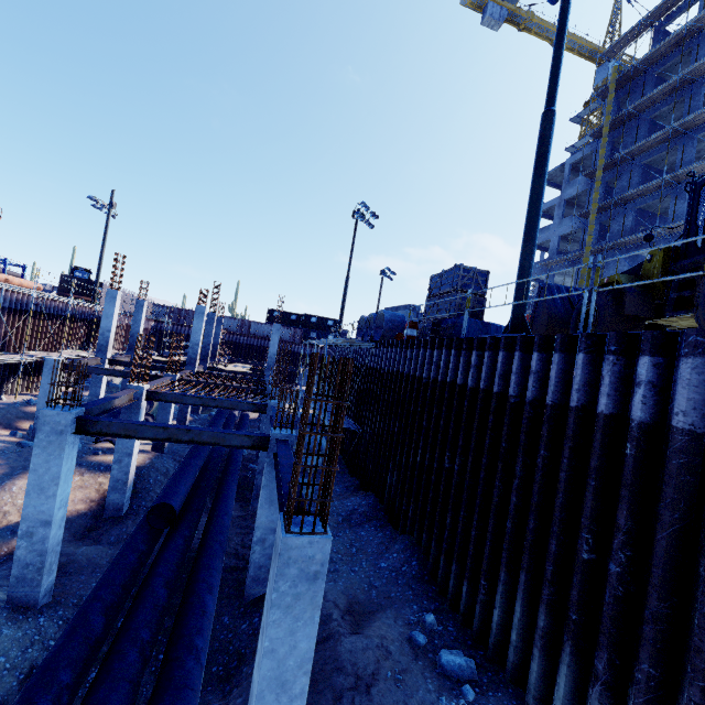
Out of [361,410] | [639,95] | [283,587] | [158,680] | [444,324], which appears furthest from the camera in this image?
[639,95]

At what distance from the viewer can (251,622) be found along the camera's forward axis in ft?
27.2

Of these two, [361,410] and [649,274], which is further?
[361,410]

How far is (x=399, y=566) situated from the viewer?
937cm

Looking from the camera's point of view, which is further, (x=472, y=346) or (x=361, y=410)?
(x=361, y=410)

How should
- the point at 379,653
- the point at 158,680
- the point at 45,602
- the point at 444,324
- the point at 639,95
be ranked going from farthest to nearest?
1. the point at 639,95
2. the point at 444,324
3. the point at 45,602
4. the point at 379,653
5. the point at 158,680

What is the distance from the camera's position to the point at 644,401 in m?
4.74

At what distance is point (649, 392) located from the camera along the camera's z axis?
472 centimetres

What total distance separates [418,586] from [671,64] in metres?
45.3

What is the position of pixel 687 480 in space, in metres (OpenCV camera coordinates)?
(3.99, 1.53, 4.19)

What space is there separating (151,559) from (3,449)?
9.55m

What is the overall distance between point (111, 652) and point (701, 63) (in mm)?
43917

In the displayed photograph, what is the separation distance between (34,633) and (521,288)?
13036 millimetres

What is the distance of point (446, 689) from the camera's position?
5938mm

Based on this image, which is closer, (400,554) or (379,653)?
(379,653)

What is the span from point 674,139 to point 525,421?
35718 millimetres

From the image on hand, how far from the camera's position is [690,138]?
27078 mm

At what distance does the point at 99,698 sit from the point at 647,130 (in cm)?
4581

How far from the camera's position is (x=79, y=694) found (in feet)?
22.1

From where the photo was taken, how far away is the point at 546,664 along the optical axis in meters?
5.57

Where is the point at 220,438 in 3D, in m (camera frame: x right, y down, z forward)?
(-3.33, 2.19, 8.91)

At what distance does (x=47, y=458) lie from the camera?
25.5 ft

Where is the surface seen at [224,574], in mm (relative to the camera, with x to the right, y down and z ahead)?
(-3612, 6248, 9922)
